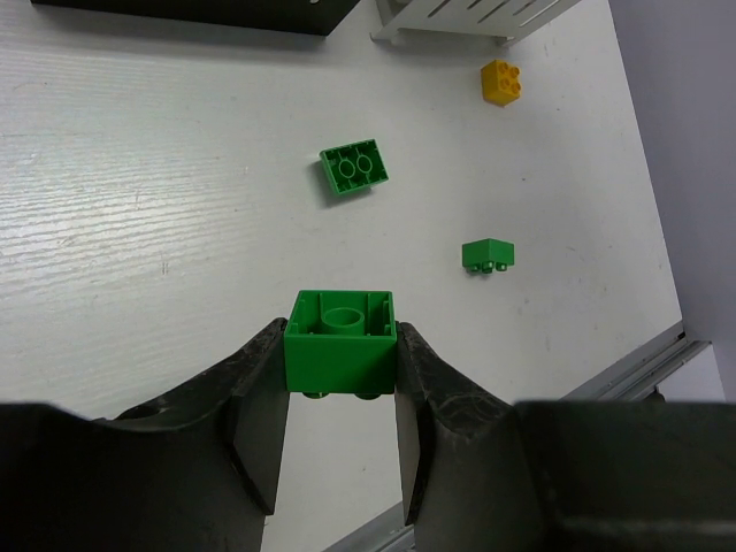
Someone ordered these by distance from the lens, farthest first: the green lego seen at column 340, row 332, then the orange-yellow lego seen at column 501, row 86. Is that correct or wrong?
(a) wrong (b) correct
(a) wrong
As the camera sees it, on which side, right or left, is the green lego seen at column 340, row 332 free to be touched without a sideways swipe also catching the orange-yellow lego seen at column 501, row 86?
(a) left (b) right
(a) left
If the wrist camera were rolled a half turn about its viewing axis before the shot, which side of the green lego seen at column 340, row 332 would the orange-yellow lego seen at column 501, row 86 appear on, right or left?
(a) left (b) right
(a) left
